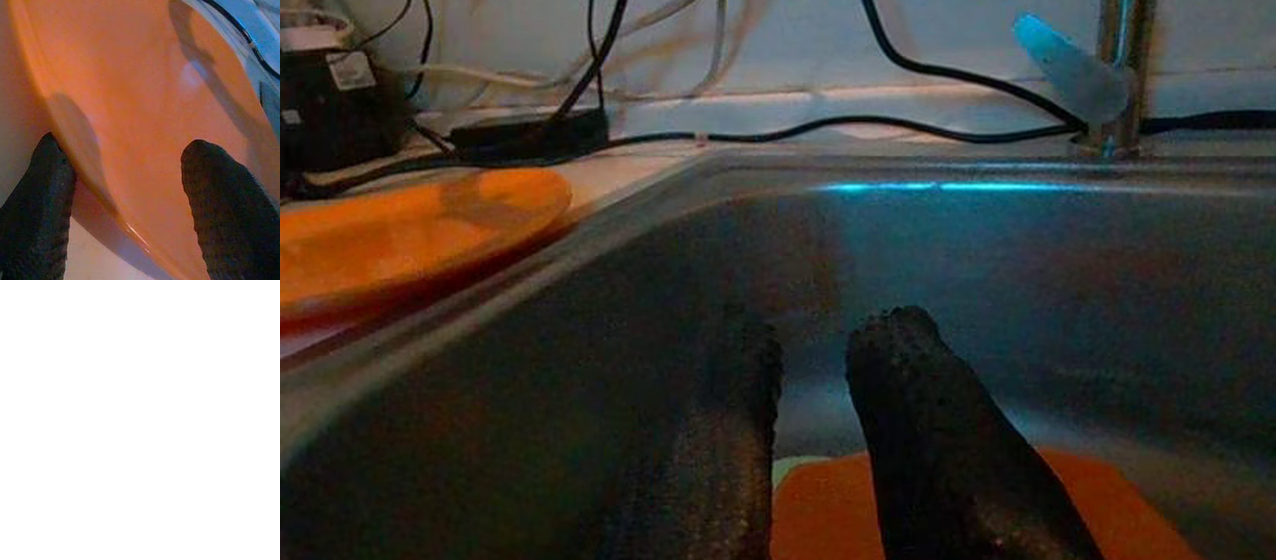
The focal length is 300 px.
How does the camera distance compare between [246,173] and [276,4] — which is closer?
[246,173]

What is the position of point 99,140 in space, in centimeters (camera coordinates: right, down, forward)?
(-1.7, 0.0, 12.2)

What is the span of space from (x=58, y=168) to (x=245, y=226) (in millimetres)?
46

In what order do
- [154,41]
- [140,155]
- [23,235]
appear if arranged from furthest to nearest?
[154,41]
[140,155]
[23,235]

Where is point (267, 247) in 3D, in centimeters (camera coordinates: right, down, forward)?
(2.5, 2.1, 6.3)

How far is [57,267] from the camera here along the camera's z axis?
68 millimetres

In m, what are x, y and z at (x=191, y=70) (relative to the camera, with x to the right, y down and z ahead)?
(0.039, -0.054, 0.235)

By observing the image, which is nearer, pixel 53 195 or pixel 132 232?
pixel 53 195

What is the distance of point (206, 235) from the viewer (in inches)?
3.32

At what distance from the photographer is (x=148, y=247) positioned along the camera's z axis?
0.340ft

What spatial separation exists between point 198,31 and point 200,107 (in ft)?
0.251

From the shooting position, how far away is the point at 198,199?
9.1cm

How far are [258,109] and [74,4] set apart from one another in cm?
18.1

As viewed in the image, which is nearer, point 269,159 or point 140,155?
point 140,155

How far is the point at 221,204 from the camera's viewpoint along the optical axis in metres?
0.076

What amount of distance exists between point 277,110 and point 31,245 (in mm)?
385

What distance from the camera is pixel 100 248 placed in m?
0.103

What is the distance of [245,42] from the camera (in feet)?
1.339

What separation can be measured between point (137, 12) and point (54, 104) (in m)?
0.138

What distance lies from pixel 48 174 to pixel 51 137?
20 millimetres

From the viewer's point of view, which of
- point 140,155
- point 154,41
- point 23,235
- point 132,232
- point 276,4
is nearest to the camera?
point 23,235

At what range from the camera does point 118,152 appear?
0.417 feet

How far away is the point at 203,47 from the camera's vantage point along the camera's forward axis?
10.03 inches
